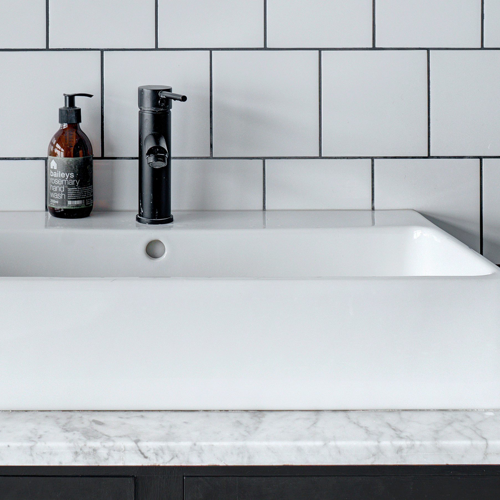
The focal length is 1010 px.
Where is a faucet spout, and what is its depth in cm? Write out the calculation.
Pixel: (154, 153)
Endpoints: (152, 222), (156, 85)
Span in pixels = sqrt((156 - 152)^2 + (222 - 85)^2) = 137 px
Physical span ≈ 17.7 cm
Distance = focal length * physical span / span in pixels = 1010 * 17.7 / 137 = 130.5 cm
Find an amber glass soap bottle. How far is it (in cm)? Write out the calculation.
Pixel: (70, 165)
Endpoints: (69, 218), (70, 93)
Span in pixels = sqrt((70 - 69)^2 + (218 - 93)^2) = 125 px
Physical span ≈ 16.5 cm
Distance = focal length * physical span / span in pixels = 1010 * 16.5 / 125 = 133.3 cm
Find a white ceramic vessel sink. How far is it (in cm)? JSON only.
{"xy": [161, 317], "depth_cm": 101.7}
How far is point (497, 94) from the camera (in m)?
1.39
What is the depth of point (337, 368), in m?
1.01
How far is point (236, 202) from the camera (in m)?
1.42
